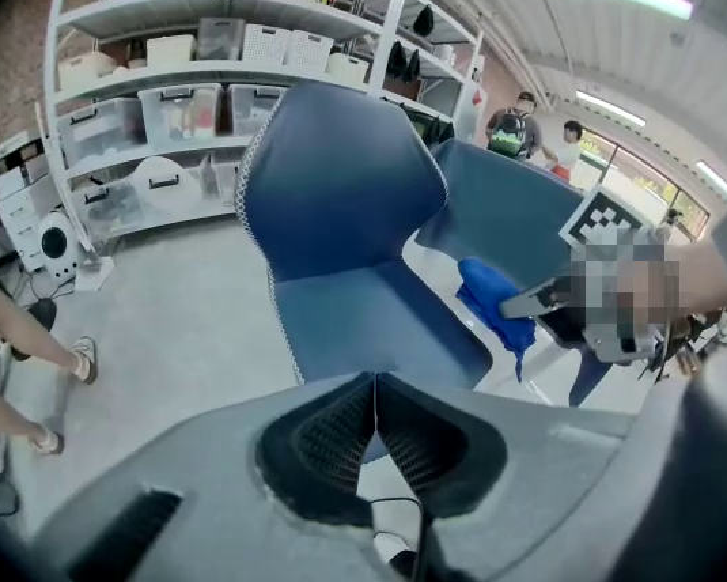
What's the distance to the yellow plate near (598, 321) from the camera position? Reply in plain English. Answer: I'd need a view that shows the yellow plate, and this one doesn't.
